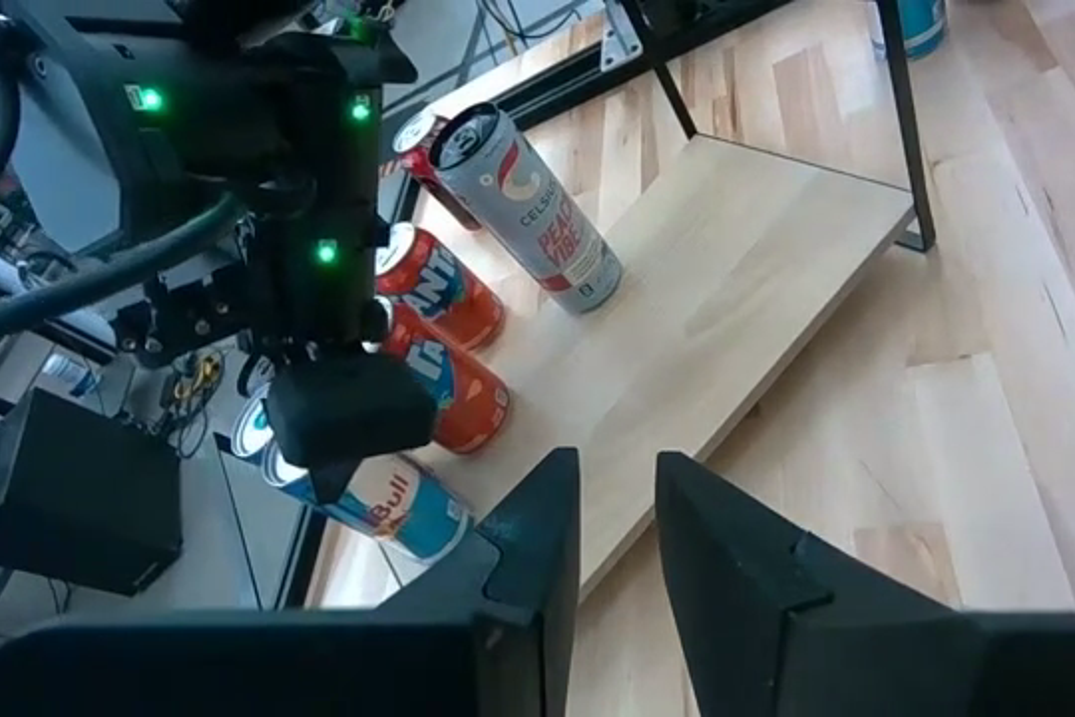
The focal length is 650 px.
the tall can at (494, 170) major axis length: 16 cm
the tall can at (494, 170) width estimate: 5 cm
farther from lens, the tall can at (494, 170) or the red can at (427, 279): the red can
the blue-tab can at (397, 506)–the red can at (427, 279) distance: 22 cm
